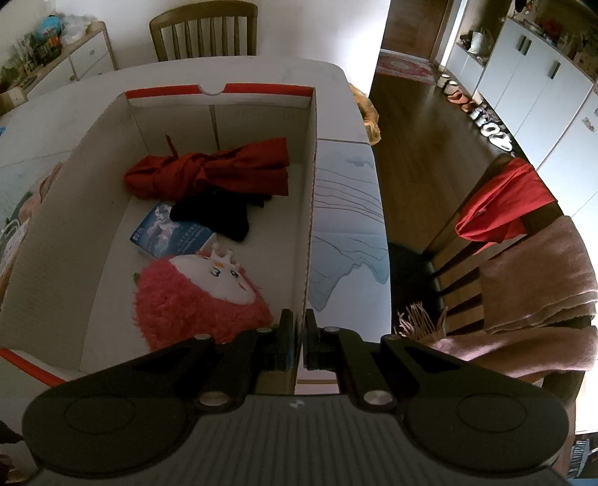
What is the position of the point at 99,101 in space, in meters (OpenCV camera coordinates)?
(-0.393, -0.295, 0.398)

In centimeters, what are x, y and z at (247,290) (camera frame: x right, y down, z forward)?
(-3.3, 2.7, 18.4)

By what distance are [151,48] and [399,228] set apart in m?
1.423

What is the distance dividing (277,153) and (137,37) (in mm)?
1299

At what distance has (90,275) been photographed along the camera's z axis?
21.7 centimetres

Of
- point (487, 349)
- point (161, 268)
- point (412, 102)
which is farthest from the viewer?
point (412, 102)

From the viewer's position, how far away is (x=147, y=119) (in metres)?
0.252

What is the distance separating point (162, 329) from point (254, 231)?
14.6 centimetres

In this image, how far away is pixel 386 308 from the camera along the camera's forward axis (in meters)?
0.237

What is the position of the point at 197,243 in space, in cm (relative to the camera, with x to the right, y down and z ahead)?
(-8.4, -0.5, 23.1)

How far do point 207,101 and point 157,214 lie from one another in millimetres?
121

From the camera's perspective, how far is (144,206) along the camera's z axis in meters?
0.276

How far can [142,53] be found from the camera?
0.928 m

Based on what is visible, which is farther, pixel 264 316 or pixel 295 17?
pixel 295 17

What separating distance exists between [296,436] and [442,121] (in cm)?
213.9

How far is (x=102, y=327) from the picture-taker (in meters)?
0.211

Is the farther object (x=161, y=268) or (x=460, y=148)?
(x=460, y=148)

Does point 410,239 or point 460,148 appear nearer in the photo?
point 410,239

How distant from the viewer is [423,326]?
0.539 metres

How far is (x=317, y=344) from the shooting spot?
92 mm

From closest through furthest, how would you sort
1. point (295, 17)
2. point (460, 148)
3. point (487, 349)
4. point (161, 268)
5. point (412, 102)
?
point (161, 268) < point (487, 349) < point (295, 17) < point (460, 148) < point (412, 102)

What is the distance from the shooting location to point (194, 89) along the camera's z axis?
227 millimetres

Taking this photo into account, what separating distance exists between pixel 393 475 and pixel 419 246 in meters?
1.210
